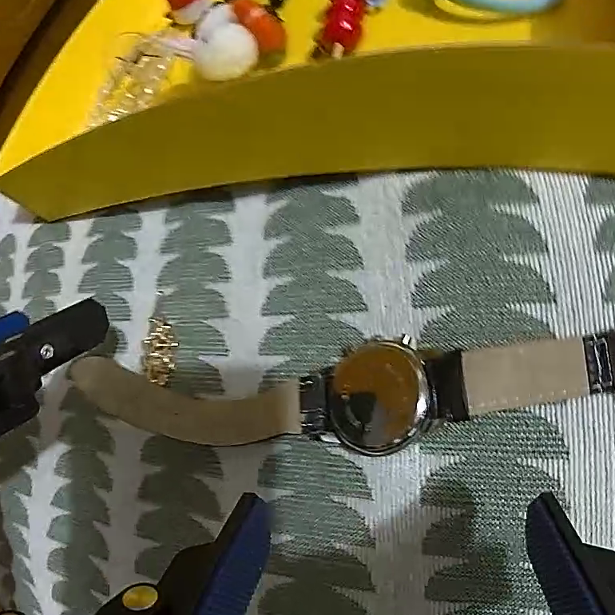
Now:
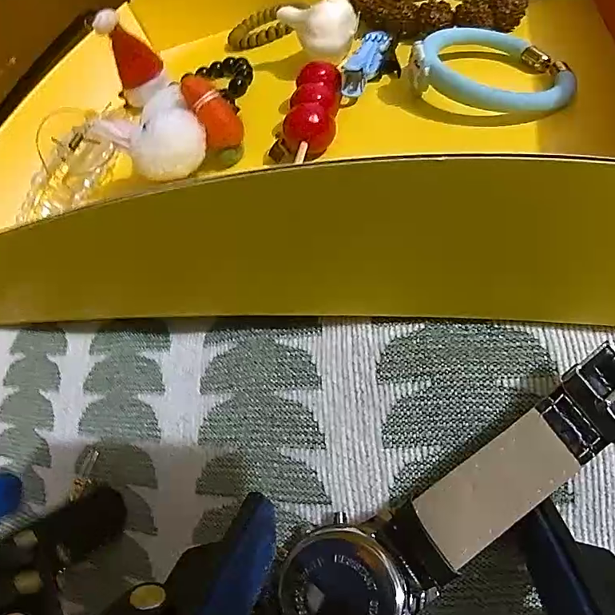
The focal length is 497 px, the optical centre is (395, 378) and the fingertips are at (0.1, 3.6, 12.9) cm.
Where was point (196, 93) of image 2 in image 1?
[244, 9]
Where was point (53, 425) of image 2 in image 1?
[132, 285]
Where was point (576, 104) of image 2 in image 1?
[566, 6]
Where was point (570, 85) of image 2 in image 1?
out of view
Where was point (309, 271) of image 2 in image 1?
[349, 135]
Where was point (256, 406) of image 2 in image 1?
[309, 242]
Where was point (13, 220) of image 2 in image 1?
[86, 126]
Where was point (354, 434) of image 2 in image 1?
[385, 255]
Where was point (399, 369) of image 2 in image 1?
[418, 204]
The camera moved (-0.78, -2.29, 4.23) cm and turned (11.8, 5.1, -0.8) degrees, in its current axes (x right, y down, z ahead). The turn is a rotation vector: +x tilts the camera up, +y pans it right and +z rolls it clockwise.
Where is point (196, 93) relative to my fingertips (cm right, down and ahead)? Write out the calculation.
In image 1: (244, 9)
Lens distortion: too large to triangulate
Depth by eye ~ 15.3 cm
Right of the camera ~ -7.5 cm
Down from the camera ~ -10.7 cm
From the fingertips = (right, down, depth) - fingertips = (-7.5, -10.7, 15.3) - (0.1, 3.6, 12.9) = (-7.6, -14.3, 2.4) cm
Would the fingertips close on that exact spot? no
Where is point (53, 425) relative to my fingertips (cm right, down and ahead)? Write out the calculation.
In image 1: (132, 285)
Lens distortion: too large to triangulate
Depth by eye ~ 16.9 cm
Right of the camera ~ -14.1 cm
Down from the camera ~ 1.9 cm
From the fingertips = (right, down, depth) - fingertips = (-14.1, 1.9, 16.9) - (0.1, 3.6, 12.9) = (-14.2, -1.7, 4.0) cm
Would the fingertips close on that exact spot? no
